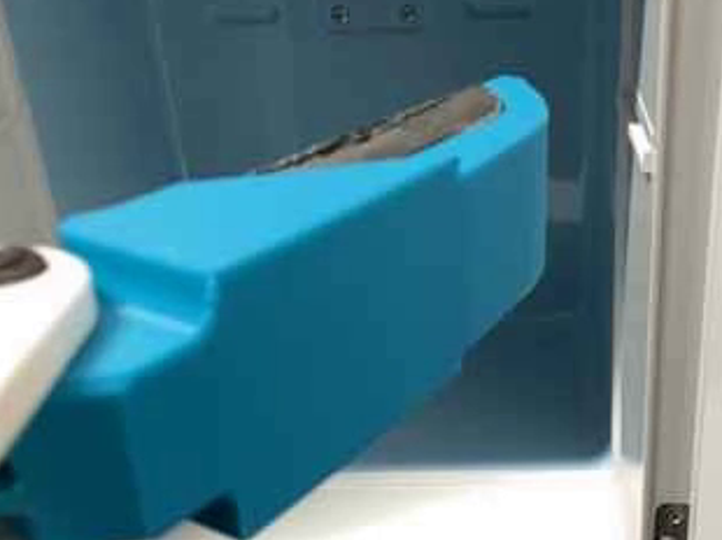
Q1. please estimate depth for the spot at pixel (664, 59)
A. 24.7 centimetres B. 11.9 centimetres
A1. A

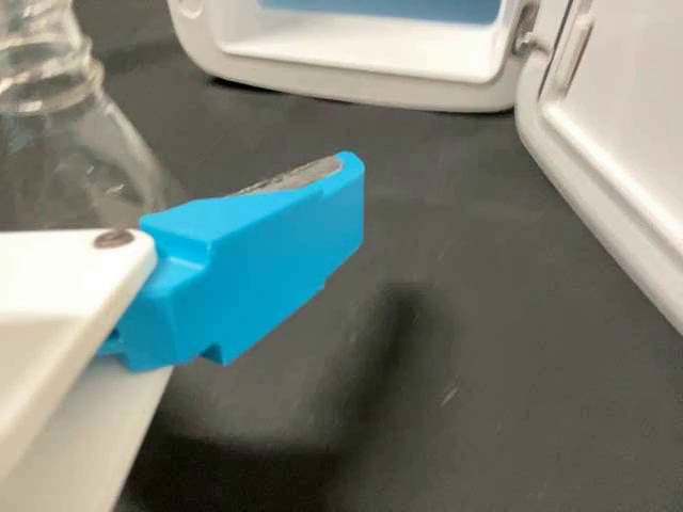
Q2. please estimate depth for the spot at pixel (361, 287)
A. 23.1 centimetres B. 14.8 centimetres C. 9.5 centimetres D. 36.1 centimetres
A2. A

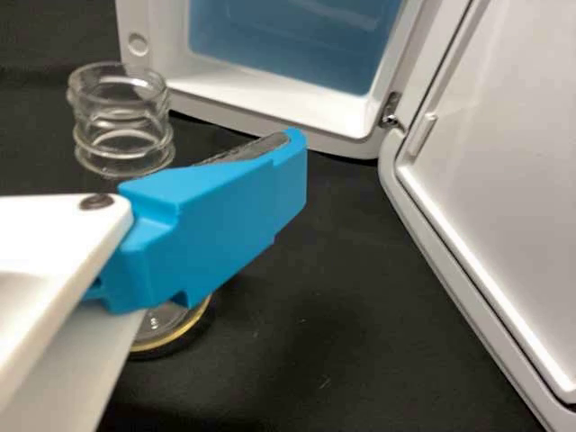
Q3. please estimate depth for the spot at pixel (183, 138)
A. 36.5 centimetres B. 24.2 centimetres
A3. A

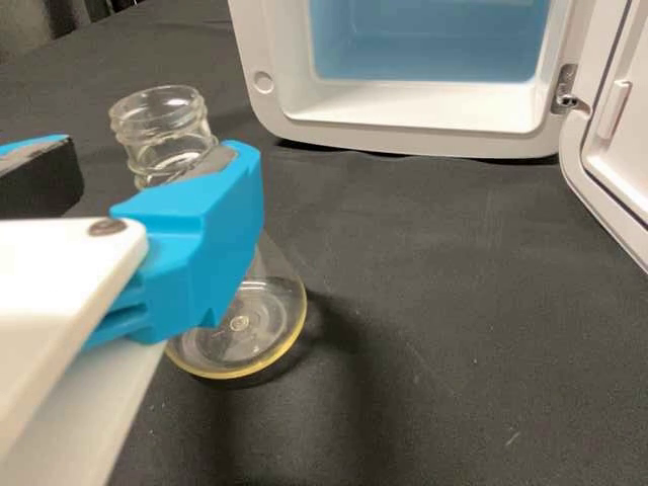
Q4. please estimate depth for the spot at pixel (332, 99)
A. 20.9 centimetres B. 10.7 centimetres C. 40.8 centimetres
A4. C

